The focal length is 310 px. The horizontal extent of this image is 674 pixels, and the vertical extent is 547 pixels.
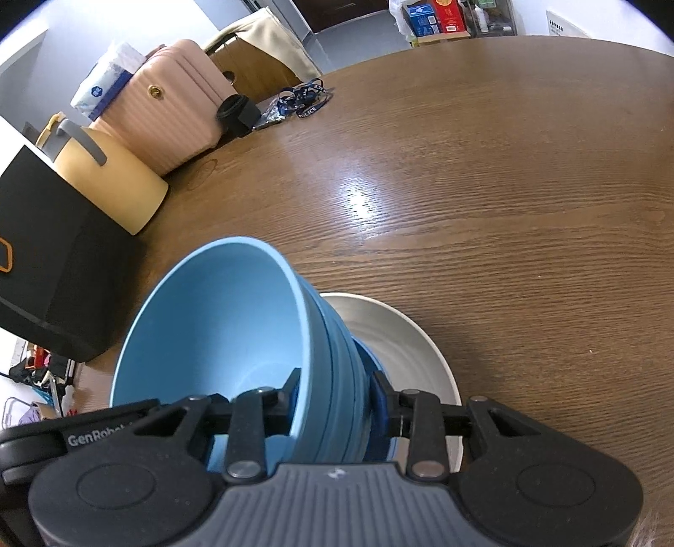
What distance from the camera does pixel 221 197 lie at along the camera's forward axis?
434 mm

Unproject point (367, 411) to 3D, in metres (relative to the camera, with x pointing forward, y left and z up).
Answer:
(0.125, -0.012, -0.045)

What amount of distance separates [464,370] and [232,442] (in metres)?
0.17

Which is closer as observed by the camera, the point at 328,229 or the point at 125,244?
the point at 328,229

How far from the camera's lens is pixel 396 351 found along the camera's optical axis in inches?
8.42

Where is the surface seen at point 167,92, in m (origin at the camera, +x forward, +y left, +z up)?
(0.398, 0.304, 0.375)

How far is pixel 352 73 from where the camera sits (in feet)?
1.50

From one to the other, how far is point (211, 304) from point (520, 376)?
7.90 inches

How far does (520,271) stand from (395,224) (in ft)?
0.39

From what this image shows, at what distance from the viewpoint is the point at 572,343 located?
6.67 inches

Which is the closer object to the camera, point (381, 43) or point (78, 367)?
point (78, 367)

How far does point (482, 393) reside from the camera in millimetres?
186

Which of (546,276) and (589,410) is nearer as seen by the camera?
(589,410)

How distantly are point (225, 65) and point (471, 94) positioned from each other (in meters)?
0.63

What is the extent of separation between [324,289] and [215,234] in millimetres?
210

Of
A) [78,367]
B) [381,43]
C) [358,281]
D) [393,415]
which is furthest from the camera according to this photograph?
[381,43]

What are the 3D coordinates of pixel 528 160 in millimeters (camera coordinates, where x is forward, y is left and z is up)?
(239, -183, 139)

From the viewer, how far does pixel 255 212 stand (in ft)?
1.23

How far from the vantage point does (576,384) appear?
0.518 feet

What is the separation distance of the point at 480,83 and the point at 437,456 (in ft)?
1.48

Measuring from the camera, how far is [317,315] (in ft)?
0.36

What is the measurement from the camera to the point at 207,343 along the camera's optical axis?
183 mm

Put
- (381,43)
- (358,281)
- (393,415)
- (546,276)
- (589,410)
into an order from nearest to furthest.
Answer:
(393,415), (589,410), (546,276), (358,281), (381,43)
